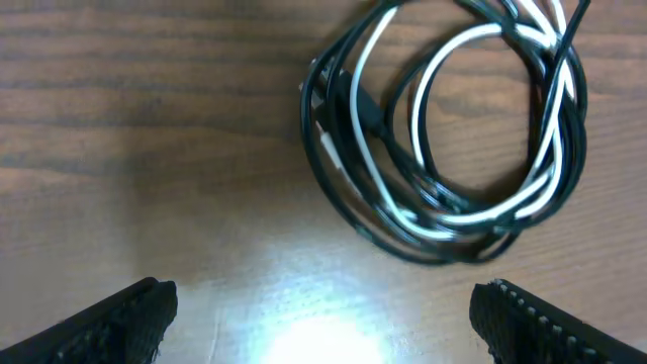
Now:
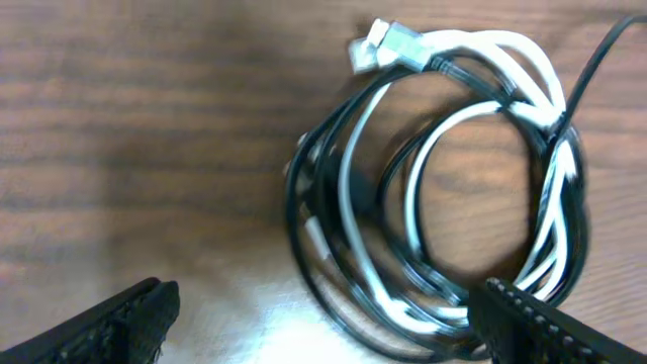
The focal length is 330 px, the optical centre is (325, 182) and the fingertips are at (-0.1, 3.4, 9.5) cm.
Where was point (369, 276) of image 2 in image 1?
[379, 189]
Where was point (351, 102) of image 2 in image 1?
[357, 25]
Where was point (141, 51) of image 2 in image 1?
out of view
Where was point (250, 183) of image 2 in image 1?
[267, 104]
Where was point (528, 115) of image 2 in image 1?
[531, 36]
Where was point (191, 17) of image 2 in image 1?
out of view
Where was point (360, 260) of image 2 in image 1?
[370, 175]
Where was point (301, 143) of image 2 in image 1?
[314, 63]
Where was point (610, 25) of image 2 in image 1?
out of view
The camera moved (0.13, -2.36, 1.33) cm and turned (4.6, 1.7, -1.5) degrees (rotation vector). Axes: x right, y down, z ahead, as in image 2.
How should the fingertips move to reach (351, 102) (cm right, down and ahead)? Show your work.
In image 1: (357, 25)
Lens distortion: small
Without the rotation = (357, 25) rotated by (-4.6, -1.7, 1.5) degrees = (350, 57)
Shift in y = 57 − 102 = -45 px
Pixels from centre = 57 − 182 = -125 px
Depth = (focal length × move down − pixels from centre × move ahead) / shift = (330 × (-2.36) − (-125) × 1.33) / (-45) = (-778.8 − (-166.25)) / (-45) = -612.55 / (-45) = 13.6 cm
Right of the camera = (x − centre x) × depth / focal length = (351 − 325) × 13.6 / 330 = 1.1 cm
Down from the camera = (y − centre y) × depth / focal length = (102 − 182) × 13.6 / 330 = -3.3 cm
Offset = (right, down, depth) − fingertips = (1.1, -3.3, 13.6) − (-0.1, 3.4, 9.5) = (1.2, -6.7, 4.1) cm
Between the fingers? no
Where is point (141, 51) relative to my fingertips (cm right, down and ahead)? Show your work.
In image 1: out of view, so can't triangulate
Depth by eye ≈ 12.9 cm
Right of the camera = (x − centre x) × depth / focal length = (141 − 325) × 12.9 / 330 = -7.2 cm
Down from the camera = (y − centre y) × depth / focal length = (51 − 182) × 12.9 / 330 = -5.1 cm
Offset = (right, down, depth) − fingertips = (-7.2, -5.1, 12.9) − (-0.1, 3.4, 9.5) = (-7.1, -8.5, 3.4) cm
Between the fingers? no
